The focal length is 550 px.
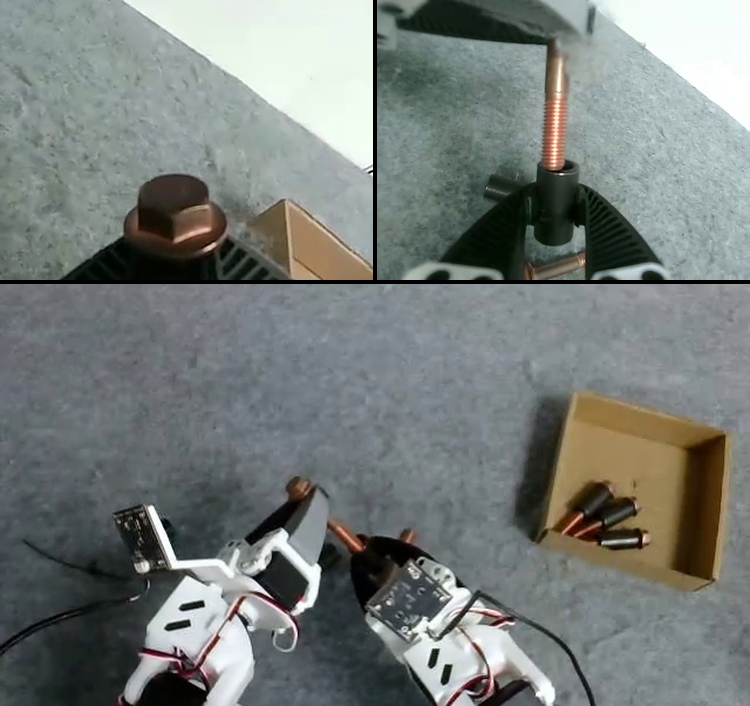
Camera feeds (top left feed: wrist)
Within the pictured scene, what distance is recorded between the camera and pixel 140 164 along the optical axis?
357 mm

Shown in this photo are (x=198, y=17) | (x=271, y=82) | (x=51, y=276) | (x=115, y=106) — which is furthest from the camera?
(x=271, y=82)

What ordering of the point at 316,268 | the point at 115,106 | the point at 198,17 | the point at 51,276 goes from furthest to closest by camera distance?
the point at 198,17 → the point at 316,268 → the point at 115,106 → the point at 51,276

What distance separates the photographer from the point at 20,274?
24.5cm

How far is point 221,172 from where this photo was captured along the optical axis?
0.431m

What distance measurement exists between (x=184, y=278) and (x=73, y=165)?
0.204 metres

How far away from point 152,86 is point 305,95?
260mm

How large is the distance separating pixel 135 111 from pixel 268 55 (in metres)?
0.232

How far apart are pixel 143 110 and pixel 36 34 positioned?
0.090 meters

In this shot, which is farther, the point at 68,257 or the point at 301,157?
the point at 301,157

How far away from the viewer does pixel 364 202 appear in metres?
0.648

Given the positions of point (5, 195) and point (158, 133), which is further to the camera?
point (158, 133)

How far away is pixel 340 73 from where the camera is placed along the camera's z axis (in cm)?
61.1

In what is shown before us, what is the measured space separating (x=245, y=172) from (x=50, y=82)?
0.192m

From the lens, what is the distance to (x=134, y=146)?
1.193 feet

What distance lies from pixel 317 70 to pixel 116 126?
31.3cm

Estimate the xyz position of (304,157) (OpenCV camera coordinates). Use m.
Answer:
(0.125, 0.019, 0.580)

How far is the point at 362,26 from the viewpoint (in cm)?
56.7

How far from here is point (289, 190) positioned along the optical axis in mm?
507

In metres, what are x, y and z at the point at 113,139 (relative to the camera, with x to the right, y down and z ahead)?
(-0.047, 0.000, 0.350)

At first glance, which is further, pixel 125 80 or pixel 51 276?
pixel 125 80

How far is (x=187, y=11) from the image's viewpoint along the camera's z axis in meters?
0.516

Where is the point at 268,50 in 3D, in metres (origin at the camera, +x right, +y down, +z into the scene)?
(0.085, -0.092, 0.569)
